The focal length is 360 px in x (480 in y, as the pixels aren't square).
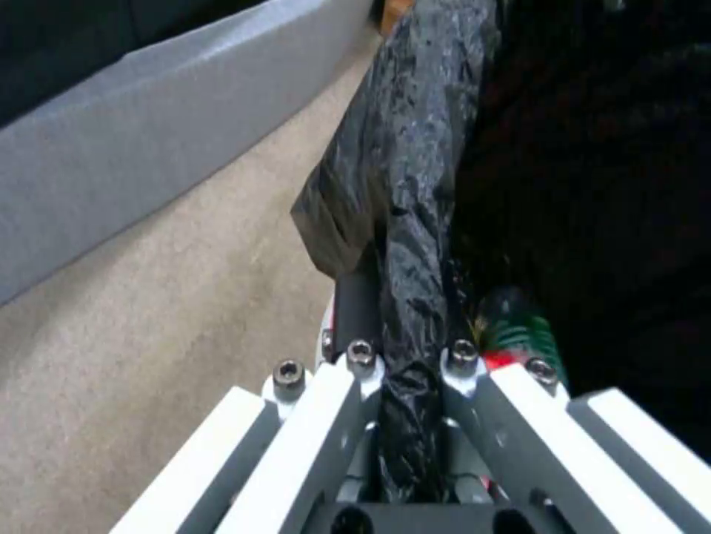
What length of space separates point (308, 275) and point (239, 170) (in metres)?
0.219

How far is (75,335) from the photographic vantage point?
1.533 feet

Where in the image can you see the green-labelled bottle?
(515, 331)

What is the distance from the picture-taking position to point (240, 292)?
1.771 feet

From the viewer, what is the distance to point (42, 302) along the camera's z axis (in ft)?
1.579

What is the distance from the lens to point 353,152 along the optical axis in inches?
5.43

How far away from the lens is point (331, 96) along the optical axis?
2.707ft

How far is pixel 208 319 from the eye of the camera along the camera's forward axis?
0.510 metres

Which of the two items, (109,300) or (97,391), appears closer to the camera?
(97,391)

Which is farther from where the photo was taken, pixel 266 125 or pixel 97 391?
pixel 266 125

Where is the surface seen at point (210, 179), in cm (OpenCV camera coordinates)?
(-25.9, -11.5, 64.0)

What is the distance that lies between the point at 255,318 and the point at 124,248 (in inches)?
8.77

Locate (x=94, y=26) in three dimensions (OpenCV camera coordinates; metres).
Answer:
(-0.307, -0.211, 0.416)

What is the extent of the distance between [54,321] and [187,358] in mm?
179

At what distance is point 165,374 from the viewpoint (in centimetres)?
46.2

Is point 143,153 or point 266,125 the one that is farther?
point 266,125

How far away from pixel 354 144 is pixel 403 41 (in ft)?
0.106

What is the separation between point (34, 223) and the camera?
45.0cm

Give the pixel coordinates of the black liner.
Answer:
(415, 185)
